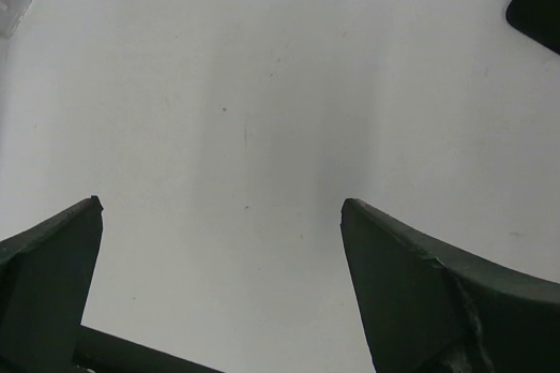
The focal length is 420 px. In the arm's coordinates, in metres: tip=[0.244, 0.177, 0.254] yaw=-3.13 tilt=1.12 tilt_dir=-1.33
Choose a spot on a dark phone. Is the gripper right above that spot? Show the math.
Dark phone: at (534, 12)
Going straight down, the gripper lands at: (341, 224)
Gap right in the image ≈ 0.157 m
Gap up in the image ≈ 0.159 m
Image right, in the arm's axes = (cos(yaw), sin(yaw)) = (cos(-3.13), sin(-3.13)) = (-1.000, -0.012)
Image up, in the arm's axes = (-sin(yaw), cos(yaw)) = (0.012, -1.000)
Move = gap right × image right + gap up × image up = 0.157 × (-1.000, -0.012) + 0.159 × (0.012, -1.000) = (-0.155, -0.161) m
Target = tip + move = (0.244, 0.177) + (-0.155, -0.161) = (0.089, 0.016) m
Length of the move = √((-0.155)² + (-0.161)²) = 0.223 m
Lined up (within 0.02 m)? 0.223 ≥ 0.02, so no
